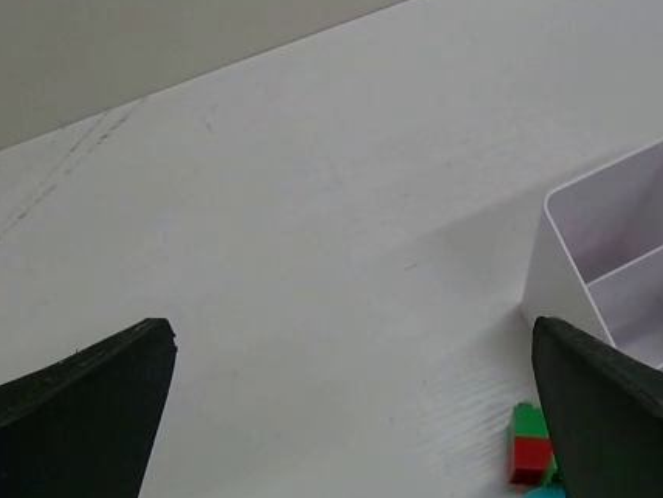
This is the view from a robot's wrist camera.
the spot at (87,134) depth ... 568 mm
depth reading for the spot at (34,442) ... 93 mm
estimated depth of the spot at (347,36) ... 584 mm
